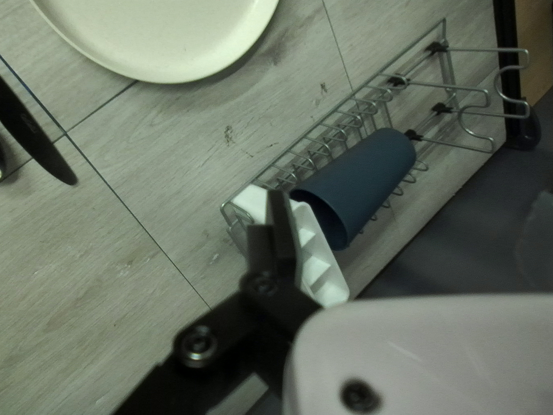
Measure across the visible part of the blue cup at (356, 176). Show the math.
True span ~ 7.3 cm
Endpoints: (340, 155), (380, 206)
Apparent span = sqrt((380 - 340)**2 + (206 - 155)**2) = 65 px
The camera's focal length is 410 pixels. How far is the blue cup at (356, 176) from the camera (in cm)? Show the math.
Depth = focal length * true span / apparent span = 410 * 7.3 / 65 = 46.0 cm
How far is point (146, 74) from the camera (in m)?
0.369
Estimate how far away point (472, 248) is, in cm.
66.5
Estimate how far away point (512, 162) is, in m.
0.737
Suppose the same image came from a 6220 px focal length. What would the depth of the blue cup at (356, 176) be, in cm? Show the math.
Depth = focal length * true span / apparent span = 6220 * 7.3 / 65 = 698.6 cm
